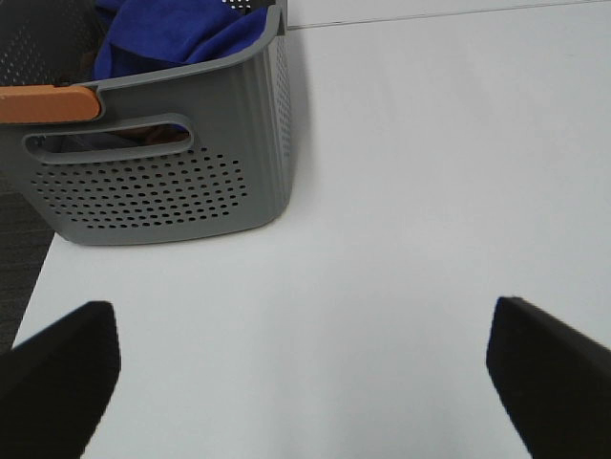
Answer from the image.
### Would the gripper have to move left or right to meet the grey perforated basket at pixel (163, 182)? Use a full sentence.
The side of the gripper that the grey perforated basket at pixel (163, 182) is on is the left.

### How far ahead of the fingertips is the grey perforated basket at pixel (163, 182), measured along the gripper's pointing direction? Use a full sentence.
Along the tool axis, the grey perforated basket at pixel (163, 182) sits beyond the tool tip by 26.5 centimetres.

